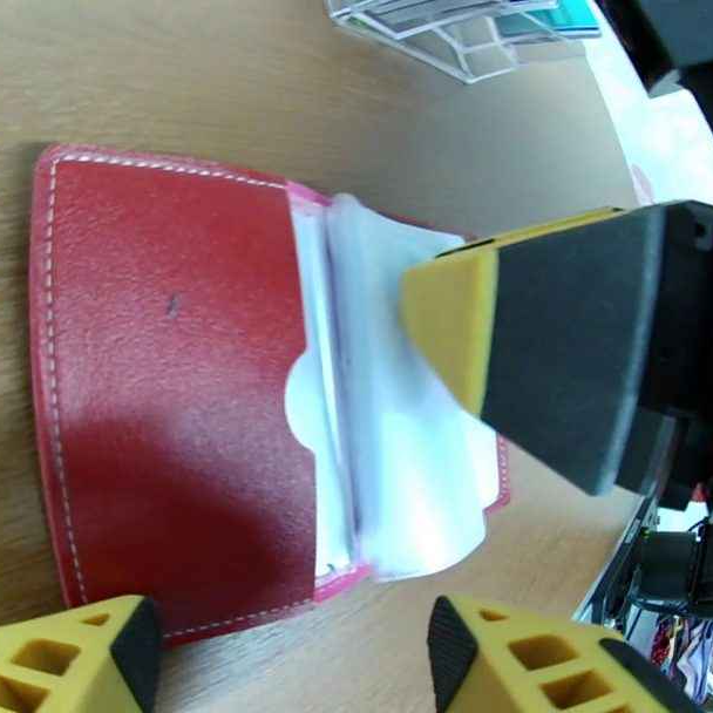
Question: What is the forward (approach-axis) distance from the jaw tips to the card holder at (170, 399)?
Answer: 24 mm

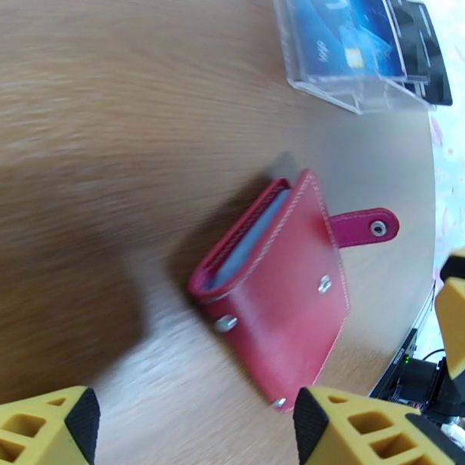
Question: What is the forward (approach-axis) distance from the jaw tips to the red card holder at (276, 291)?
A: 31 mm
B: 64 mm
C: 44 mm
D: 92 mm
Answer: C: 44 mm

